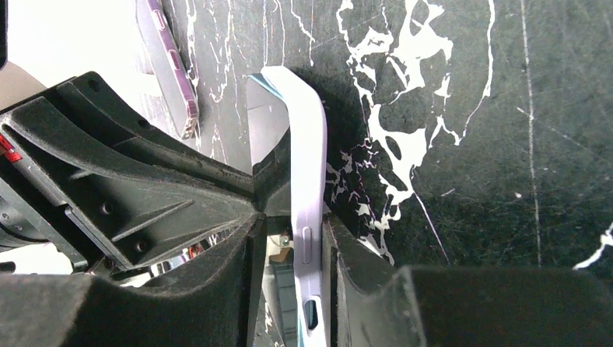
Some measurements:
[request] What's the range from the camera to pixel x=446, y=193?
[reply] 108 mm
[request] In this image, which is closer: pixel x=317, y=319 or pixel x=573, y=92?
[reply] Pixel x=573, y=92
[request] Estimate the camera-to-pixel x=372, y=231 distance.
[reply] 144 mm
